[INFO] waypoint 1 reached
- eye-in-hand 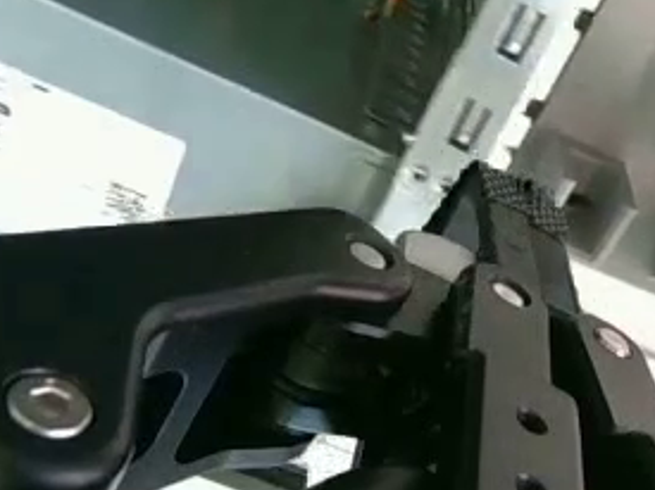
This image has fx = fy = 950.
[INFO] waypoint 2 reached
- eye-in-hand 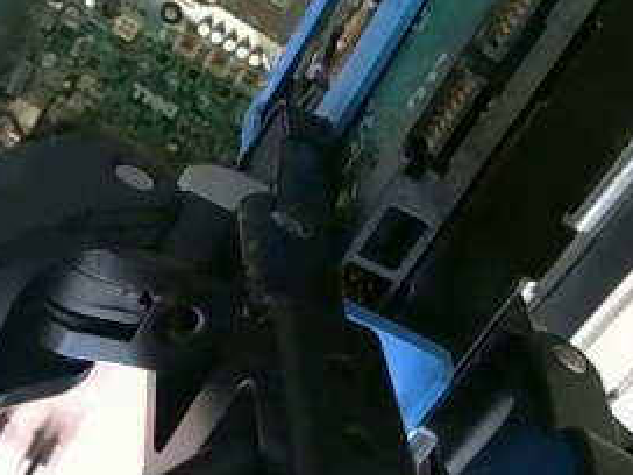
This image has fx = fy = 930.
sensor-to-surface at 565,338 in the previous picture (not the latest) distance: 13 centimetres
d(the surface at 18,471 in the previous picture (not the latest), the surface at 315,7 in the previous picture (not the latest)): 22 centimetres
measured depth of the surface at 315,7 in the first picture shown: 27 centimetres
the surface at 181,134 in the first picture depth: 22 centimetres
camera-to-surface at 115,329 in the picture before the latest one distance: 9 centimetres
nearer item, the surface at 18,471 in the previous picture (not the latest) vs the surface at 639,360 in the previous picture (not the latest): The surface at 18,471 in the previous picture (not the latest)
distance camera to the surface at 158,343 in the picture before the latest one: 9 centimetres
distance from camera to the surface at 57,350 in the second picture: 11 centimetres
